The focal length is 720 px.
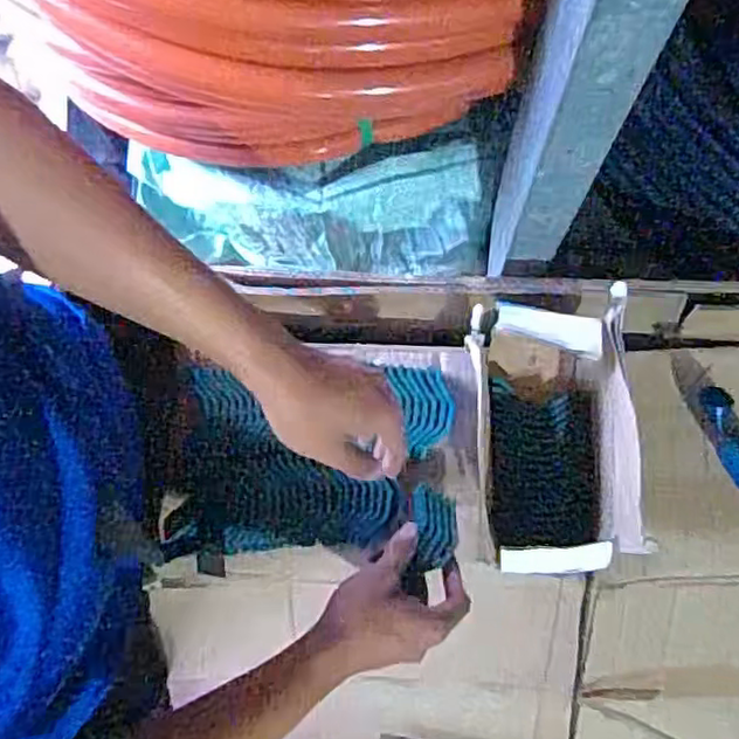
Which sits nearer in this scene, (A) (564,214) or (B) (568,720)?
(A) (564,214)

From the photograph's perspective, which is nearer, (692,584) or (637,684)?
(692,584)

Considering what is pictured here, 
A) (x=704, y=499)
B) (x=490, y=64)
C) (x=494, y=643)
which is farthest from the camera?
(x=494, y=643)

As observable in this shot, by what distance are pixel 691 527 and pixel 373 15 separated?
485mm

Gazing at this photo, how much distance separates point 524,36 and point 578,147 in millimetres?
91

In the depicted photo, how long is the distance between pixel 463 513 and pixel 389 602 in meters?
0.116

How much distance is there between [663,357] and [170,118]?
497mm

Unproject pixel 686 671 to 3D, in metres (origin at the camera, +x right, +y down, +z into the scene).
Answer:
(0.316, 0.301, 0.697)

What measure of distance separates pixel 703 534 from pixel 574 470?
5.46 inches

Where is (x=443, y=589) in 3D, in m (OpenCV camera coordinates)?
(0.060, 0.176, 0.572)

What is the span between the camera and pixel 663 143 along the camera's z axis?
0.619m

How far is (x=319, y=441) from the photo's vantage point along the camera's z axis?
1.624 feet

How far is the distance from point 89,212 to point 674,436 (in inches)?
19.96

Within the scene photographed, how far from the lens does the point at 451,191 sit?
684 millimetres

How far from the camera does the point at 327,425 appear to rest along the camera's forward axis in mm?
491

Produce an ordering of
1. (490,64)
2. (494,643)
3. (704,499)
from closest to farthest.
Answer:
(490,64) < (704,499) < (494,643)

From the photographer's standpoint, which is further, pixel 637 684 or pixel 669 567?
pixel 637 684

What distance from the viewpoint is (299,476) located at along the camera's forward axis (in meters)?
0.643

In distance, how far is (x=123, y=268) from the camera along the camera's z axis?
0.421 meters

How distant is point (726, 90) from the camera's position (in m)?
0.544

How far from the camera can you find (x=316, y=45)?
44.6 cm

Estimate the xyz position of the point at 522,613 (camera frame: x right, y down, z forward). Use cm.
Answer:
(14.2, 22.6, 66.0)

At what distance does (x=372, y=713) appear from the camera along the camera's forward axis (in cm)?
74.8
